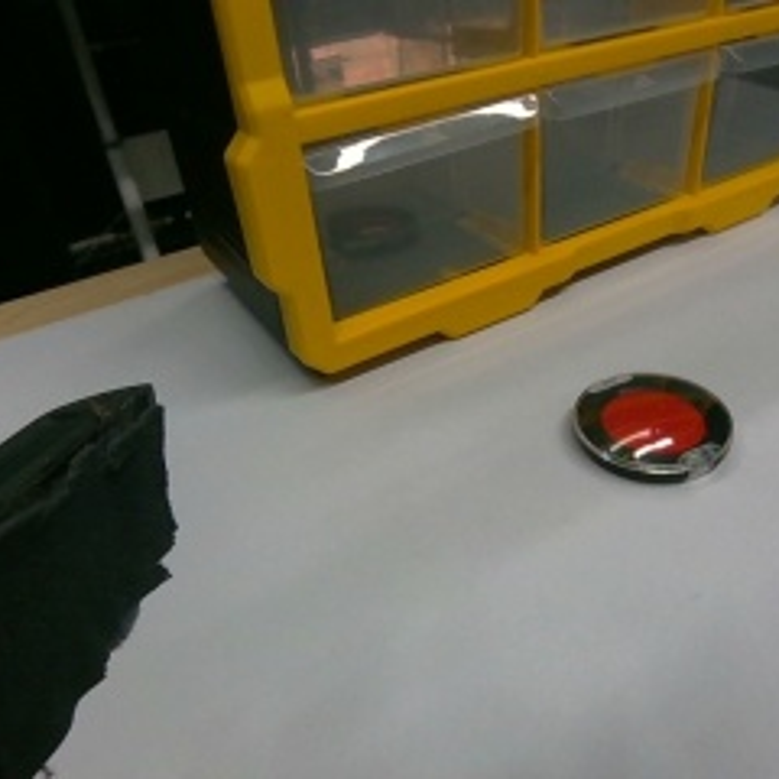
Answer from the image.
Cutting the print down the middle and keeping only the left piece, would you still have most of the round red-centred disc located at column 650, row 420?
No
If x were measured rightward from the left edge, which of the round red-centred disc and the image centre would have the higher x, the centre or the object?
The object
